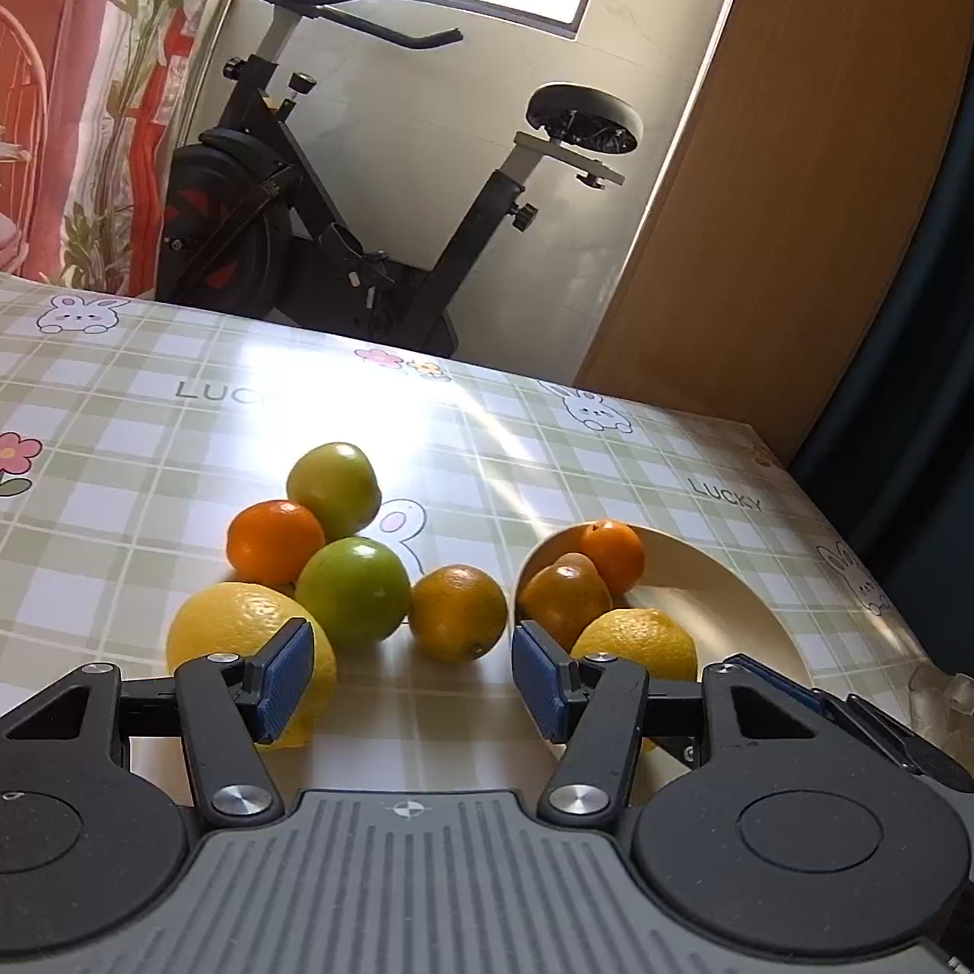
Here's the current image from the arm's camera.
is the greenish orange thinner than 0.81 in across no
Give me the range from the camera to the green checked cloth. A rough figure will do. 9 in
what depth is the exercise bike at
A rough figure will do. 39 in
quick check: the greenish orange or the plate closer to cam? the greenish orange
